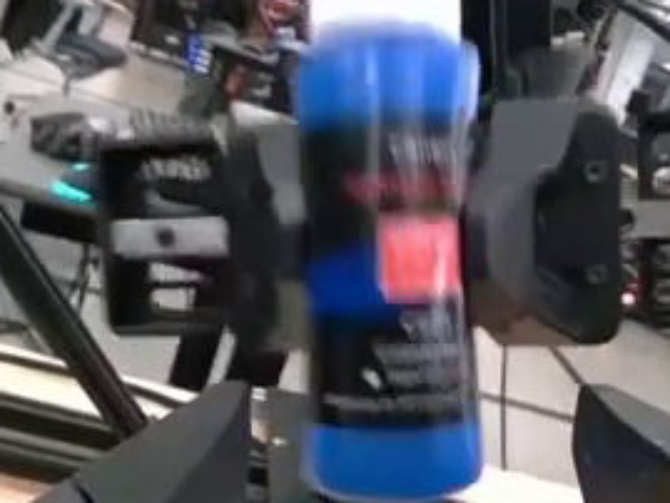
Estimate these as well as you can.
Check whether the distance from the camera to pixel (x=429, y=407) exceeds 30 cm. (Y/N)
N
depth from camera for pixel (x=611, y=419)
9.1 cm
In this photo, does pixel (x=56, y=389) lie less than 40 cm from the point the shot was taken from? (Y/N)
N
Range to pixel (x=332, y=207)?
12.9 cm
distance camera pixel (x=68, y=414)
63.9 cm
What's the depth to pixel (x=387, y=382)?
12.8 cm
